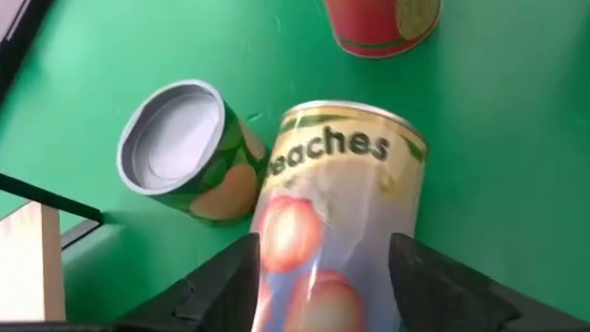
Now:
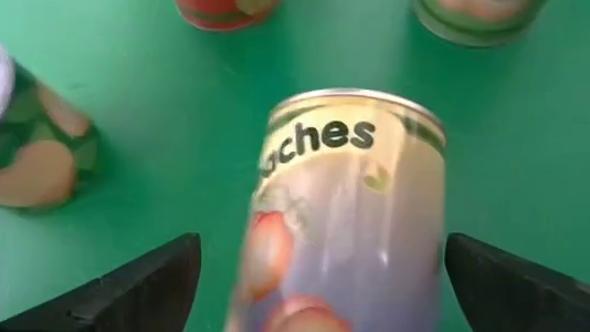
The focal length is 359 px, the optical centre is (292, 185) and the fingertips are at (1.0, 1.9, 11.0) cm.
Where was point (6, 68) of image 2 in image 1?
[219, 105]
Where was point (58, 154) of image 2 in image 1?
[248, 175]
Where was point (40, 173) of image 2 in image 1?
[235, 190]
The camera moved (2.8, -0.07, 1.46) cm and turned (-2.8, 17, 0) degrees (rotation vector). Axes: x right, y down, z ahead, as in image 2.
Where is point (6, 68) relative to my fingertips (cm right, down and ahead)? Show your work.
In image 1: (219, 105)
Lens distortion: small
Without the rotation = (219, 105) rotated by (2.8, -17, 0) degrees = (95, 76)
Parallax in x = 95 - 6 = 89 px
Pixels from centre = 95 - 292 = -197 px
Depth = (focal length * move right - pixels from centre * move ahead) / parallax = (359 * 2.8 - (-197) * 1.46) / 89 = (1005.2 - (-287.62)) / 89 = 1292.82 / 89 = 14.5 cm
Right of the camera: about -11.7 cm
Down from the camera: about -4.8 cm
From the fingertips = (right, down, depth) - fingertips = (-11.7, -4.8, 14.5) - (1.0, 1.9, 11.0) = (-12.7, -6.7, 3.5) cm
Would closing now pinch that exact spot? no
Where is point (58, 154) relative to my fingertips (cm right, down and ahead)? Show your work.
In image 1: (248, 175)
Lens distortion: small
Without the rotation = (248, 175) rotated by (2.8, -17, 0) degrees = (132, 156)
Parallax in x = 132 - 58 = 74 px
Pixels from centre = 132 - 292 = -160 px
Depth = (focal length * move right - pixels from centre * move ahead) / parallax = (359 * 2.8 - (-160) * 1.46) / 74 = (1005.2 - (-233.6)) / 74 = 1238.8 / 74 = 16.7 cm
Right of the camera: about -11.0 cm
Down from the camera: about -1.5 cm
From the fingertips = (right, down, depth) - fingertips = (-11.0, -1.5, 16.7) - (1.0, 1.9, 11.0) = (-12.0, -3.4, 5.7) cm
Would closing now pinch that exact spot? no
